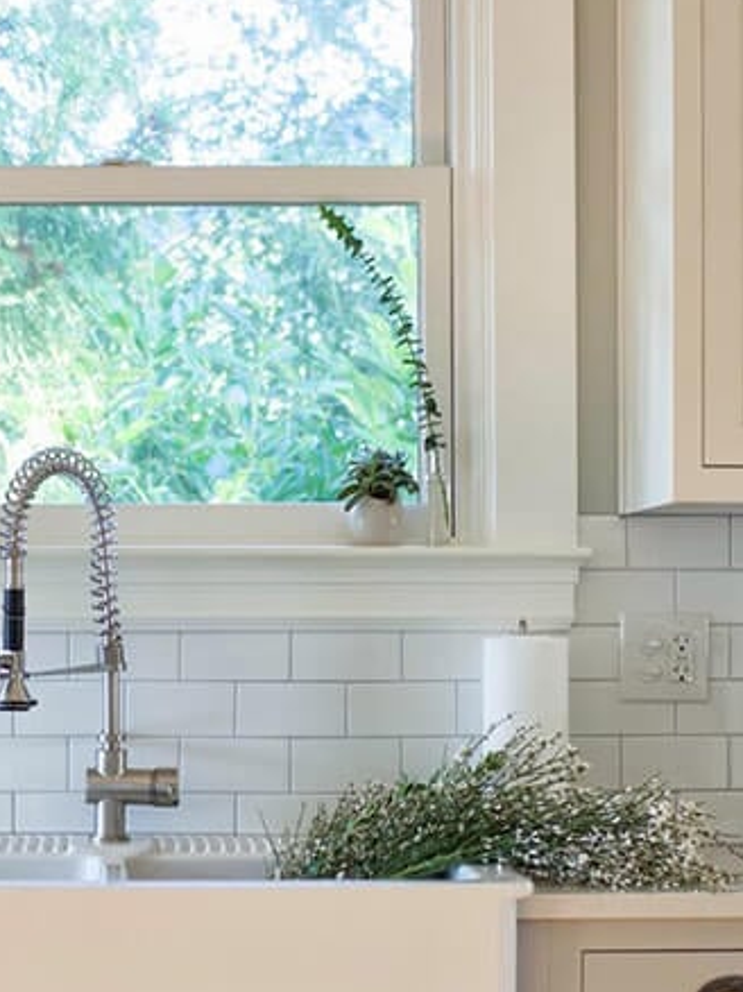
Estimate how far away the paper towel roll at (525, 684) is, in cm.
230.9
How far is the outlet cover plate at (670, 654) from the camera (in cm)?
248.2
